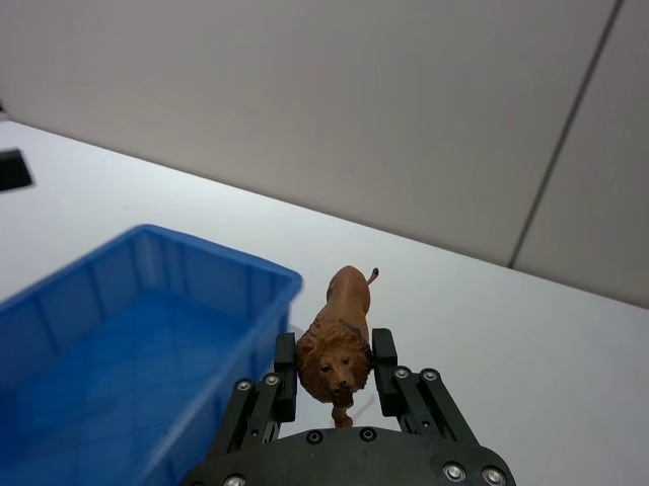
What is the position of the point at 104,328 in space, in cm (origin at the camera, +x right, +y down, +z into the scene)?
(-19.5, 7.7, 35.6)

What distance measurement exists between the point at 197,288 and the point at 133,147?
1.369ft

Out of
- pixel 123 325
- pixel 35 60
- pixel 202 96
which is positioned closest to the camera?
pixel 123 325

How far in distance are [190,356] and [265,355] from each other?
0.07m

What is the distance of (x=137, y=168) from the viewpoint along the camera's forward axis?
0.64 m

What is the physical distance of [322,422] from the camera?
0.994 ft

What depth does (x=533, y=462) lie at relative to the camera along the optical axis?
289 mm

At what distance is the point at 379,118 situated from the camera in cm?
49.6

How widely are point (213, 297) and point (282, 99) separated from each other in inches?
11.74

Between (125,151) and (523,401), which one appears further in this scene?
(125,151)

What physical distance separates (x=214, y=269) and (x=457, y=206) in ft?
1.01

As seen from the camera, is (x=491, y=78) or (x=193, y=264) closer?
(x=193, y=264)

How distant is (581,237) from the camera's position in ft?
1.48

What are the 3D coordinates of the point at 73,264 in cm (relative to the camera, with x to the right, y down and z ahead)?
(-20.4, 1.7, 32.4)

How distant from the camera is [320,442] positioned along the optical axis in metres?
0.11

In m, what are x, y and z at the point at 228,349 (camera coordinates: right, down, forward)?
(-0.083, 0.094, 0.352)

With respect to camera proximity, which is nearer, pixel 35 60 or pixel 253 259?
pixel 253 259

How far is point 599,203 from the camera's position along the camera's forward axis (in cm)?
42.9

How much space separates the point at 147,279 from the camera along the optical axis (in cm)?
40.0

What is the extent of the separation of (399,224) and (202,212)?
0.27 meters

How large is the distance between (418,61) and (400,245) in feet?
0.72

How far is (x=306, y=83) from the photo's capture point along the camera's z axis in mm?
517

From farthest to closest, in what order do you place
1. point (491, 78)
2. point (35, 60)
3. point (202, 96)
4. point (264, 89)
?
point (35, 60)
point (202, 96)
point (264, 89)
point (491, 78)
